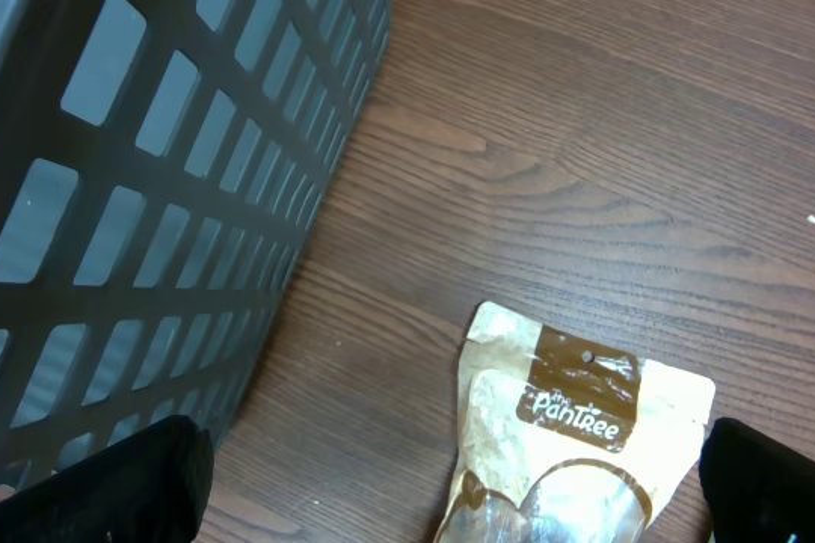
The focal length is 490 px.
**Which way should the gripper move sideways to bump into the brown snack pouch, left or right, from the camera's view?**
Right.

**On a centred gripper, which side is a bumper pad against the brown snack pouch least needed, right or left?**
Left.

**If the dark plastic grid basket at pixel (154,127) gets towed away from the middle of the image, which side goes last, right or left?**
Right.

